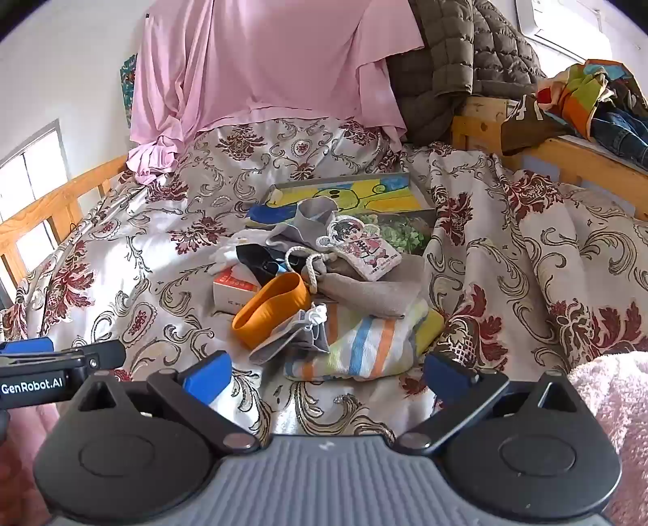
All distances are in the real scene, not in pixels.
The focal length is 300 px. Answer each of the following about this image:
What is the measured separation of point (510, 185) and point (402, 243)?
24.5 cm

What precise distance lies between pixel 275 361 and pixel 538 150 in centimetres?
63.6

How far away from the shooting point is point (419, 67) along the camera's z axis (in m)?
0.758

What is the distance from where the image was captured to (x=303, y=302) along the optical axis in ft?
1.099

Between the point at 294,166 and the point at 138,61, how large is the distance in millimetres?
1028

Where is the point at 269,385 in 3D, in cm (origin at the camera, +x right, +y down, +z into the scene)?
(-5.9, 10.5, 28.8)

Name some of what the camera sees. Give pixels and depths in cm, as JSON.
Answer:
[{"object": "colourful flat picture box", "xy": [348, 194], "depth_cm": 69.6}, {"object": "grey cloth", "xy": [373, 291], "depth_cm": 31.1}, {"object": "cartoon-print pouch", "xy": [365, 247], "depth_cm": 35.8}, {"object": "striped towel", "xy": [365, 344], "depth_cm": 27.2}, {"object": "floral bedspread", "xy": [527, 259], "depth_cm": 35.7}, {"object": "small grey drawstring pouch", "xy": [300, 336], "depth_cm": 27.1}]

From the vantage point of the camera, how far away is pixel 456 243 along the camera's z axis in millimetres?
470

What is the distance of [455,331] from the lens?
267mm

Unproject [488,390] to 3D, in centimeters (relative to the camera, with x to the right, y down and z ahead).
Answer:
(4.6, 3.1, 7.3)

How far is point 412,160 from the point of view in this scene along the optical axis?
2.670 feet

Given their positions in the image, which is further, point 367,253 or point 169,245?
point 169,245

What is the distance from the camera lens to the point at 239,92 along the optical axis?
100.9cm

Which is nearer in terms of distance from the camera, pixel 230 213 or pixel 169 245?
pixel 169 245

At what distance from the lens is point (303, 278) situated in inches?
13.95

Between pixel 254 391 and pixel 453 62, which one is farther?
pixel 453 62

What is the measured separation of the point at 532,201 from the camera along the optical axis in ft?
1.227

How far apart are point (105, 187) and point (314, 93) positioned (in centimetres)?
86.5
